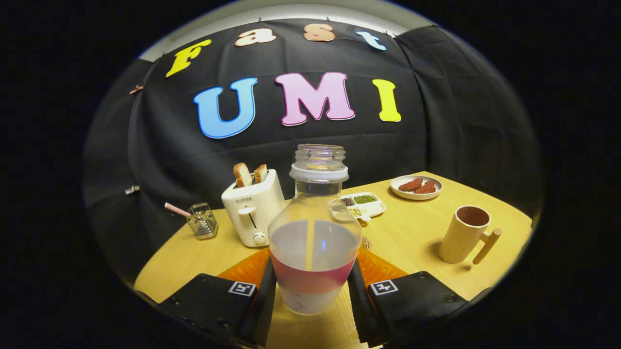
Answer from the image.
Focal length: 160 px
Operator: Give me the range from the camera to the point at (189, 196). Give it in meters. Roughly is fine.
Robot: Somewhere near 0.56 meters.
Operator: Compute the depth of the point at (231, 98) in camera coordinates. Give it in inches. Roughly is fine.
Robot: 21 inches or so.
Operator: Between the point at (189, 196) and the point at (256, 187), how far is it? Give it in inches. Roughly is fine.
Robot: About 21 inches, straight-line.
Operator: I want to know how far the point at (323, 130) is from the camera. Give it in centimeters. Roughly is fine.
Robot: About 67 centimeters.
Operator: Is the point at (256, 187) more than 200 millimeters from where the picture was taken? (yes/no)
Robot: Yes.
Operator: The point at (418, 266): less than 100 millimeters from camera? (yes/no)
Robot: No.
